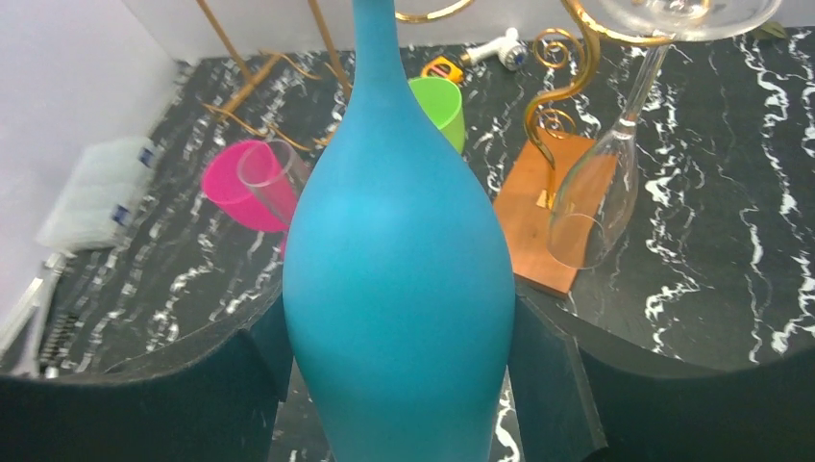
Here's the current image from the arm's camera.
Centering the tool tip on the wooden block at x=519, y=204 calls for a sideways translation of 141 mm to the right.
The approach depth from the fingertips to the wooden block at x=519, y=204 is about 272 mm.
